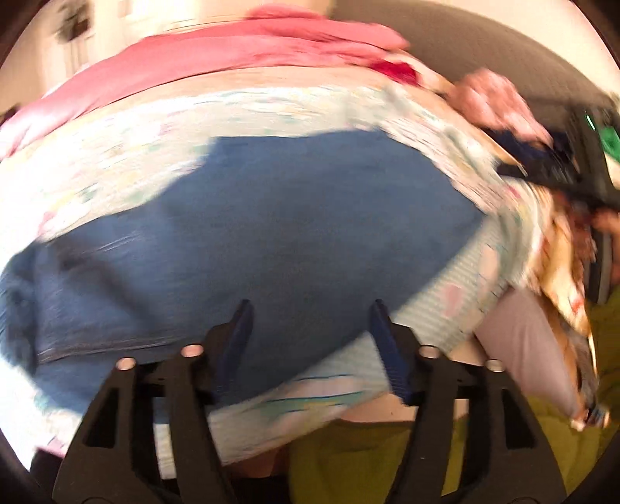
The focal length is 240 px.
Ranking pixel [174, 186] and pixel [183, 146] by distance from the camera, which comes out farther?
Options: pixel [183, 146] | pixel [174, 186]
pixel [183, 146]

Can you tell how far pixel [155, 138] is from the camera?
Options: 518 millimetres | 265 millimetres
265 millimetres

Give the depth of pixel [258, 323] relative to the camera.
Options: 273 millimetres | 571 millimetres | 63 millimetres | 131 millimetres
131 millimetres

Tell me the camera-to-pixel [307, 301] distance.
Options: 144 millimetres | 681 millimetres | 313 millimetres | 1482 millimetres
144 millimetres

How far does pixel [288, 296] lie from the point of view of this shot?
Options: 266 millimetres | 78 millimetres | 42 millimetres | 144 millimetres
144 millimetres

